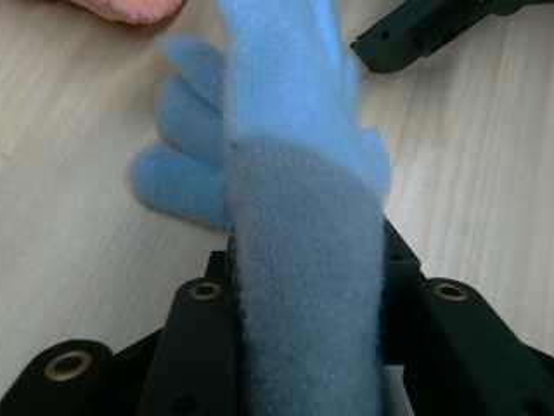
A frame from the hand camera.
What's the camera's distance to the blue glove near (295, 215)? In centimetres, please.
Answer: around 7.0 cm
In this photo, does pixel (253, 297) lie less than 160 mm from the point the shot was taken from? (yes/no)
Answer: yes
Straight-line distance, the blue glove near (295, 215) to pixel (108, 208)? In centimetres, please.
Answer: around 6.7 cm
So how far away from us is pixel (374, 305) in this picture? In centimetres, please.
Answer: around 7.2 cm
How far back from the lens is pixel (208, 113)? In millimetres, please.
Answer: around 98 mm
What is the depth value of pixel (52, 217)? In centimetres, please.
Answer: around 10.7 cm
